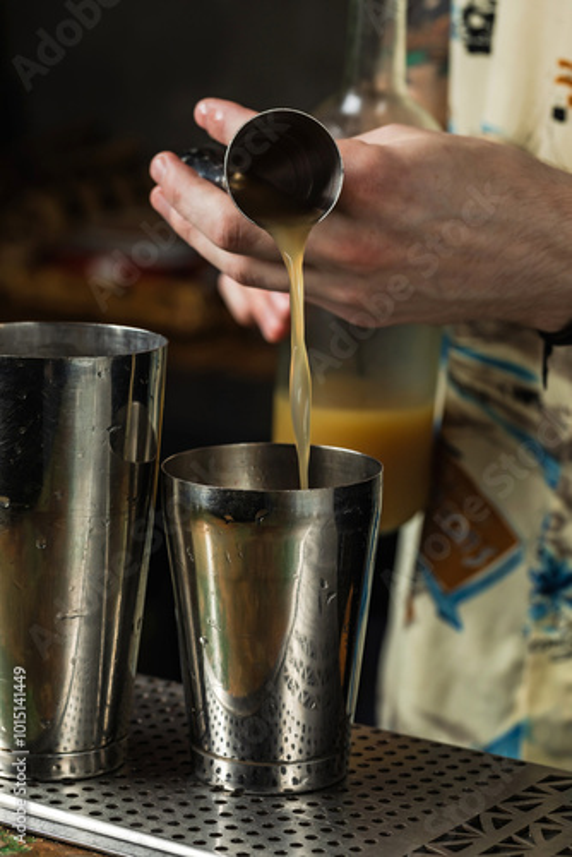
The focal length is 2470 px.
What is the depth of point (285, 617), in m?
1.031
